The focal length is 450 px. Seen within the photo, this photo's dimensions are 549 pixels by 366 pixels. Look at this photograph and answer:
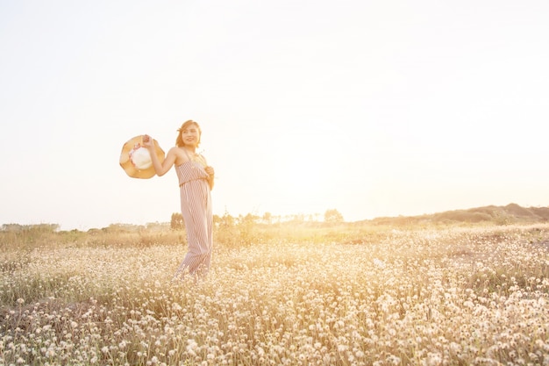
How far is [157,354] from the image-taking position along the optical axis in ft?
14.8

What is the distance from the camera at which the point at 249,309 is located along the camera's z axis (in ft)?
18.0

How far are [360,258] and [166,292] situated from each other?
4.41 metres

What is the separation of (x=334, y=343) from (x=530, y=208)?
34.5m

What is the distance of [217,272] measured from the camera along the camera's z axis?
8.00 m

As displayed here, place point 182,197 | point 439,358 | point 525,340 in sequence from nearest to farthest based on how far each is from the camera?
1. point 439,358
2. point 525,340
3. point 182,197

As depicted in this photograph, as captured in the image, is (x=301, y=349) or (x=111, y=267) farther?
(x=111, y=267)

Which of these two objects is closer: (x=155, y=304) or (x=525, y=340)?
(x=525, y=340)

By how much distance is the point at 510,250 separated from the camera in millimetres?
9039

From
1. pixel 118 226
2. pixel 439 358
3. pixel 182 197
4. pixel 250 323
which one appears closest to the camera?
pixel 439 358

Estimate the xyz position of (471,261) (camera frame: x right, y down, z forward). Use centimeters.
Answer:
(374, 148, 854)

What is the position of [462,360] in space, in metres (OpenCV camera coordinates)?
(1.33, 1.25, 3.18)

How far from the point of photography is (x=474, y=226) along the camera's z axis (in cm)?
2123

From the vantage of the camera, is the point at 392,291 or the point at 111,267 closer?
the point at 392,291

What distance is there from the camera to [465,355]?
3.05m

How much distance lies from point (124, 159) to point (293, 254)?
4.58m

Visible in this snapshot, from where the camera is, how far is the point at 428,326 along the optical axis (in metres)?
3.70

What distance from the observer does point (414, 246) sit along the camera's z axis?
448 inches

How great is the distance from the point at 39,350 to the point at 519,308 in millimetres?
4475

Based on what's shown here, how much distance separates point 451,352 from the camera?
3.24 metres

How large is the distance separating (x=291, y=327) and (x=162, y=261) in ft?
20.1

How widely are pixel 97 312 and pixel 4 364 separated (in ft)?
7.53

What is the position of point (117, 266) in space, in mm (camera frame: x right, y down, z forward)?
(-2903, 1545, 8344)
